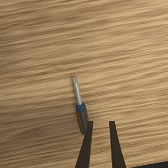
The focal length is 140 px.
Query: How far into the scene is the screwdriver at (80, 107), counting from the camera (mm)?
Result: 222 millimetres
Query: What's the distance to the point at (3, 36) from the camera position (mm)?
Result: 219 millimetres
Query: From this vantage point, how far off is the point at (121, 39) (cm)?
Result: 19.8 centimetres
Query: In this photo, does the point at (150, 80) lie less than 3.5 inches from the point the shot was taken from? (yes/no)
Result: No
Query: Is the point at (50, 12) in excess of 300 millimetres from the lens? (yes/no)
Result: No
